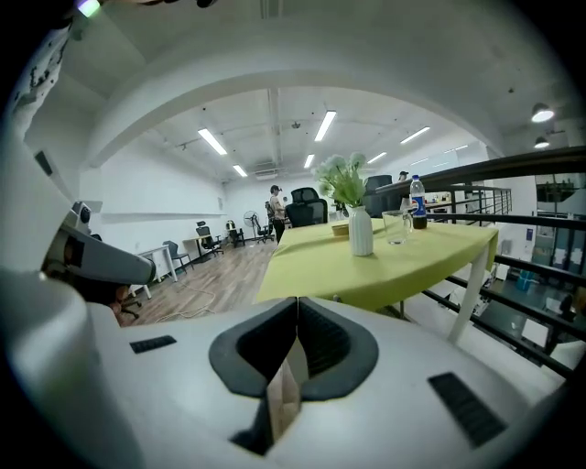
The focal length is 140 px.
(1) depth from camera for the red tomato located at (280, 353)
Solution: This image doesn't seem to have a red tomato in it.
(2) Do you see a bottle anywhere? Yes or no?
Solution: yes
